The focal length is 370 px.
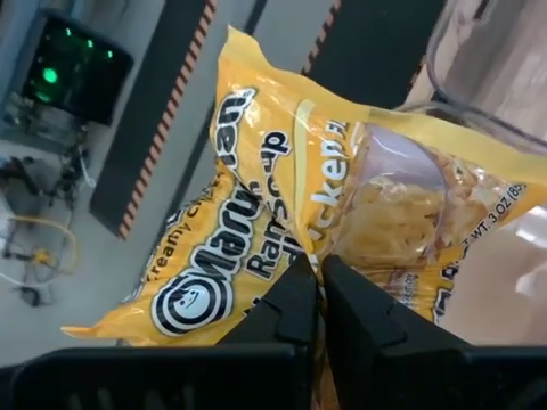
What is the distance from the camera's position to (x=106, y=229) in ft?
6.995

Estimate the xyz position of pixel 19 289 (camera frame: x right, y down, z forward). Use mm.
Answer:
(-1747, 586, 2558)

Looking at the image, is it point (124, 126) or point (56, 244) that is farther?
point (56, 244)

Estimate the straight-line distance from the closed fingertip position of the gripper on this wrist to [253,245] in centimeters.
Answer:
2.1

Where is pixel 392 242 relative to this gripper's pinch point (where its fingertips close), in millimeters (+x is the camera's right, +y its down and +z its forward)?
(23, -9, 2)

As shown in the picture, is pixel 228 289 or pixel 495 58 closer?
pixel 228 289

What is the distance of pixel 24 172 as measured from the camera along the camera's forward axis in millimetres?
2557

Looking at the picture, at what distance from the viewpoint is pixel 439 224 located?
0.112 m

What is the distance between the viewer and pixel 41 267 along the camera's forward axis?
2.485m

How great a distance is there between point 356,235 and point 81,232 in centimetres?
250.7

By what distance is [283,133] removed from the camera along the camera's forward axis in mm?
108

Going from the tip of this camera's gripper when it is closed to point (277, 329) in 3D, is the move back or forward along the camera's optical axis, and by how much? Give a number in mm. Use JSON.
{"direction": "back", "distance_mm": 46}

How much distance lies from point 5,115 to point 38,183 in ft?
1.998

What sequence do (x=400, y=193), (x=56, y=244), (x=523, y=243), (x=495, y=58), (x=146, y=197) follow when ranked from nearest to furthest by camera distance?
1. (x=400, y=193)
2. (x=523, y=243)
3. (x=495, y=58)
4. (x=146, y=197)
5. (x=56, y=244)

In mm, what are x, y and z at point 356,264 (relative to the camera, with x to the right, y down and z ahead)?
(25, 18, 112)

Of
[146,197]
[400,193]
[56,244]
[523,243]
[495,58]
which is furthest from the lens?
[56,244]

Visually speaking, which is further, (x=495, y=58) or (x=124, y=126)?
(x=124, y=126)

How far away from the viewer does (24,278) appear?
255.7 centimetres

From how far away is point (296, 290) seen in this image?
80 millimetres

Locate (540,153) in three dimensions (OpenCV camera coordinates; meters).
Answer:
(0.166, -0.032, 0.224)

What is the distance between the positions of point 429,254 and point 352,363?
0.057m

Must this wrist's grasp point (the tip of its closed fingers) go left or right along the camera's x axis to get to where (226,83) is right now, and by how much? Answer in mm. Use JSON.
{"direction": "left", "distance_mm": 27}

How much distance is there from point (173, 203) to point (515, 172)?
1.806 meters

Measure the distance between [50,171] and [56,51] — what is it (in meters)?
0.915

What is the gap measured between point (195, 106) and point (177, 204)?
0.491 m

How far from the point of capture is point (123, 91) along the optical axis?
227.0 centimetres

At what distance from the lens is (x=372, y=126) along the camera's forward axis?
0.111m
